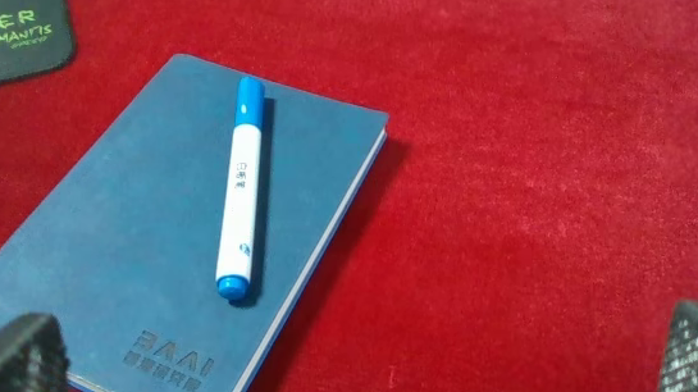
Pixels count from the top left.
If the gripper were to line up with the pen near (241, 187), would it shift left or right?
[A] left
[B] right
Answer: [A]
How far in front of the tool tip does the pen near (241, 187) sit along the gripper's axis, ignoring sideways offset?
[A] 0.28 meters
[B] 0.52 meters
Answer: [A]
